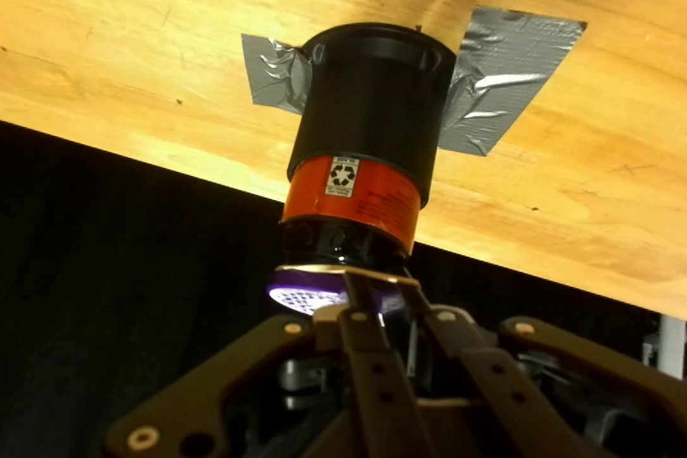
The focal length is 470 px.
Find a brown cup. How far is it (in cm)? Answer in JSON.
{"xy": [349, 206], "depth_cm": 21.9}
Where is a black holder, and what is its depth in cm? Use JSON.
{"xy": [371, 108], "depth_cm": 23.1}
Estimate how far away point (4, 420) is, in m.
0.62
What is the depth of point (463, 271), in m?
0.68
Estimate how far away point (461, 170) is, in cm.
34.7
